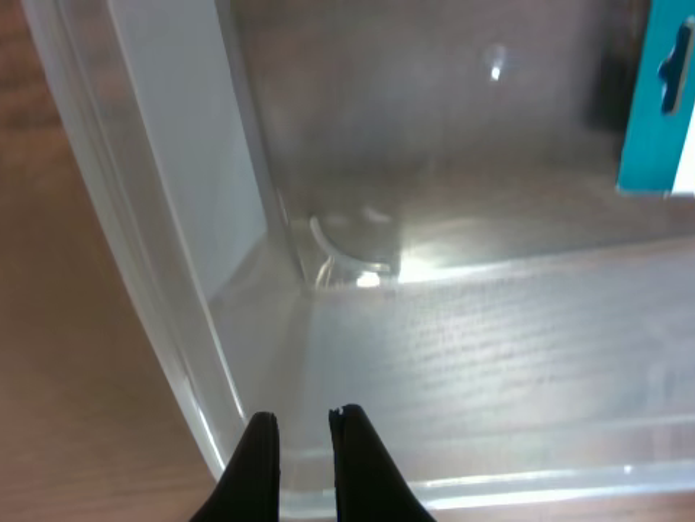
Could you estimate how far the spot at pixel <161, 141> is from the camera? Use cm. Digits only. 17.8
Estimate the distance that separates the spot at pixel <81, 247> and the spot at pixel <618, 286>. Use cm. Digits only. 23.0
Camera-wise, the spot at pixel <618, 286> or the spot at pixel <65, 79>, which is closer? spot at pixel <65, 79>
